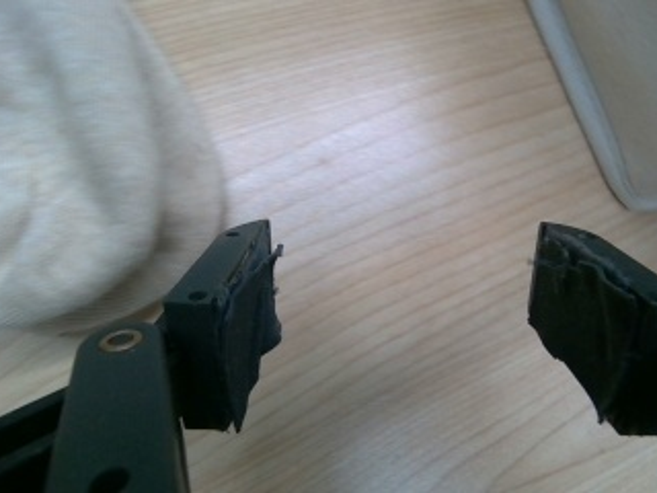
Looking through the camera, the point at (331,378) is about 13.2 cm away.
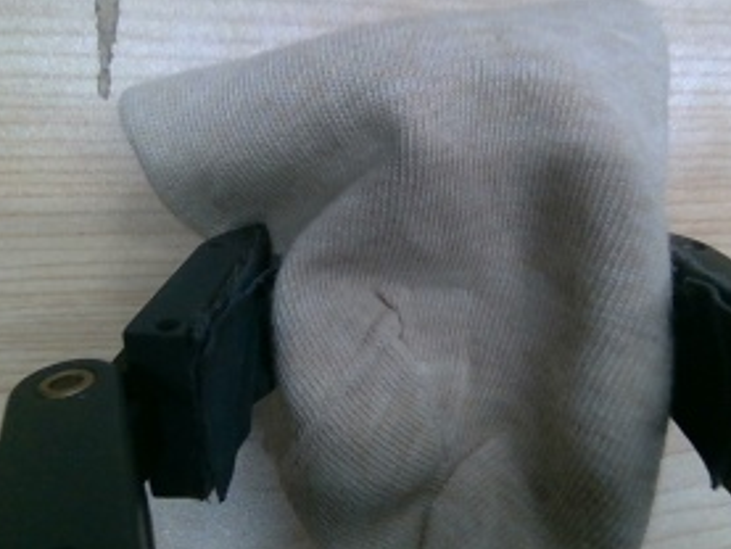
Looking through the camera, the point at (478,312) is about 8.1 cm away.
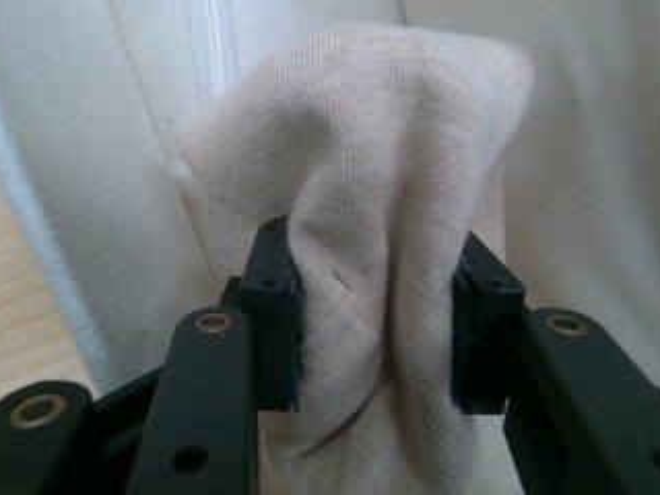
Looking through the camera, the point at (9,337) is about 15.1 cm away.
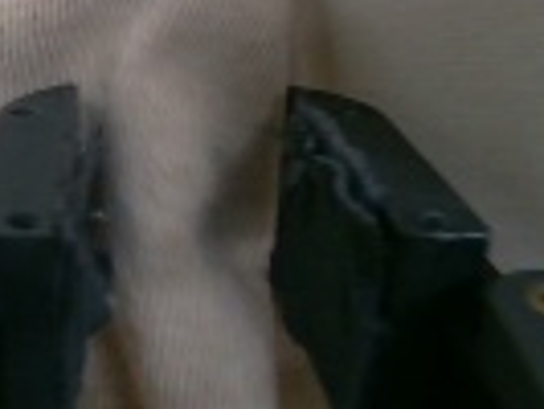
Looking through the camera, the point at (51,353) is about 7.6 cm away.
